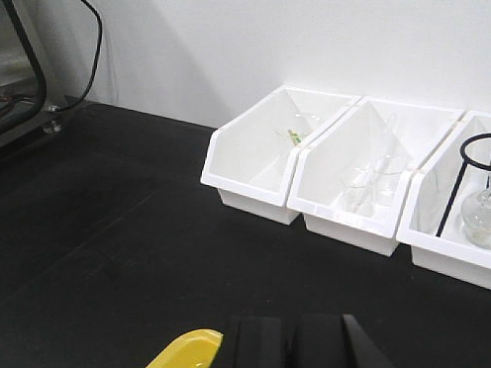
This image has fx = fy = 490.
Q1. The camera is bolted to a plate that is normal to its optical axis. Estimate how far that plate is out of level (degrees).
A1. 58

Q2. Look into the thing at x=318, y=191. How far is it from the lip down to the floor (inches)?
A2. 4.2

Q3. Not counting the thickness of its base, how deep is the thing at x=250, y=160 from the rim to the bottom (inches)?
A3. 4.1

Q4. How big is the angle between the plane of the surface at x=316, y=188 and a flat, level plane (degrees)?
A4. 85

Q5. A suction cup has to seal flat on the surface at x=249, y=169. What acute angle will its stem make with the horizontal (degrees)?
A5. 3

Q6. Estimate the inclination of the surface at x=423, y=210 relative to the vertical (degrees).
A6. 8

